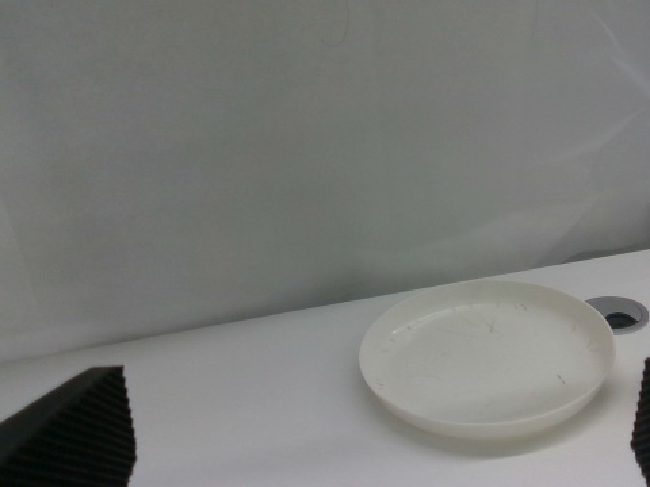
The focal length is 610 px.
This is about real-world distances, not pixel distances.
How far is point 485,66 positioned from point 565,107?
89 millimetres

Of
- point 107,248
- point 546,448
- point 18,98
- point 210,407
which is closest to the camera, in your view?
point 546,448

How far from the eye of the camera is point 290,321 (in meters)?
0.573

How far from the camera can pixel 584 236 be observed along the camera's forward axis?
24.09 inches

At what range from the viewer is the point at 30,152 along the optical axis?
529mm

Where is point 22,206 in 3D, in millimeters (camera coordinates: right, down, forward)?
(-262, -32, 547)

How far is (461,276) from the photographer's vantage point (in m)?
0.615

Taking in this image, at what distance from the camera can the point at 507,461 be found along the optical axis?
35.9 cm

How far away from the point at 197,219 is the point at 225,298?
0.085m

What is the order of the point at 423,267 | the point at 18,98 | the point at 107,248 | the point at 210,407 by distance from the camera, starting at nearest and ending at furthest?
the point at 210,407 → the point at 18,98 → the point at 107,248 → the point at 423,267

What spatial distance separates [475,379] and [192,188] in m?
0.294

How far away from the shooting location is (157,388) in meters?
0.509

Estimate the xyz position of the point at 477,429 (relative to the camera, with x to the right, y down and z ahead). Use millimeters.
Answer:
(91, 112, 363)

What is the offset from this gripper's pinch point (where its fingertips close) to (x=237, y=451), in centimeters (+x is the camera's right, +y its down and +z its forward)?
(-7.2, 10.8, 30.0)

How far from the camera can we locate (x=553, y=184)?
0.586 m

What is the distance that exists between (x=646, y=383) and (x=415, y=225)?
0.476 metres

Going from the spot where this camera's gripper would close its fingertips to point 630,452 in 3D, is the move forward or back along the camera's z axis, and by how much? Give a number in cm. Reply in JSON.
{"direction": "forward", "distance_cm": 22.8}

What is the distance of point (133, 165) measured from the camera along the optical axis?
0.540 m

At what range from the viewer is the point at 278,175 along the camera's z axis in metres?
0.553

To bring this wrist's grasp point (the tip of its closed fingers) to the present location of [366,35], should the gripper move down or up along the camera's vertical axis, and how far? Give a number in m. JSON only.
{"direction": "up", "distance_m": 0.205}

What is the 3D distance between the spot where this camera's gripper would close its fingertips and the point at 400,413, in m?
0.294

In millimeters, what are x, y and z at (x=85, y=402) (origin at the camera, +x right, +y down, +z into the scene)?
(-40, 27, 105)

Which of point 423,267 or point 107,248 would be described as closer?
point 107,248

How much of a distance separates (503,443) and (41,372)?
0.421 metres

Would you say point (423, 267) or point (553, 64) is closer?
point (553, 64)

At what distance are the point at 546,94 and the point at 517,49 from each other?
5.1 cm
